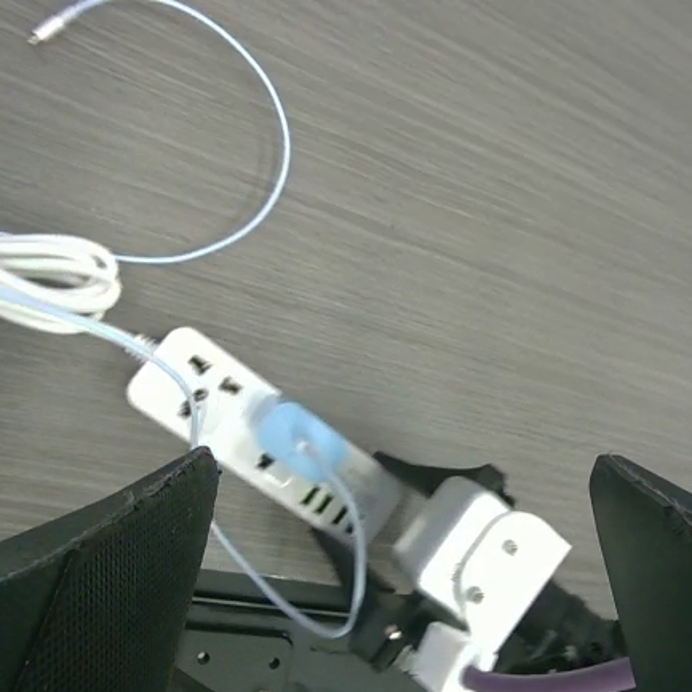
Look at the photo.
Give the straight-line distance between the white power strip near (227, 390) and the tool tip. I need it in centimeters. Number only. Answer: 22.8
